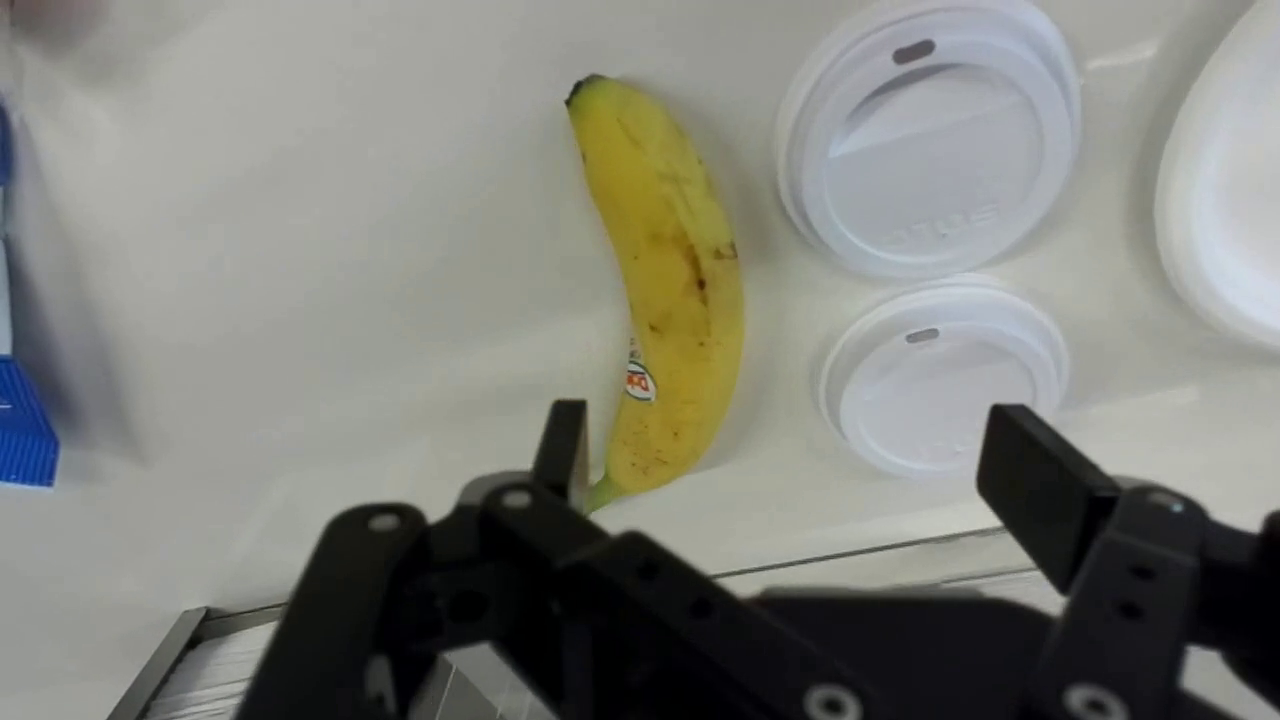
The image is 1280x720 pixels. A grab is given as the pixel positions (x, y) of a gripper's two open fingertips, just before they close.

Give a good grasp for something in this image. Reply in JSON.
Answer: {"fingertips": [[600, 326], [774, 331]]}

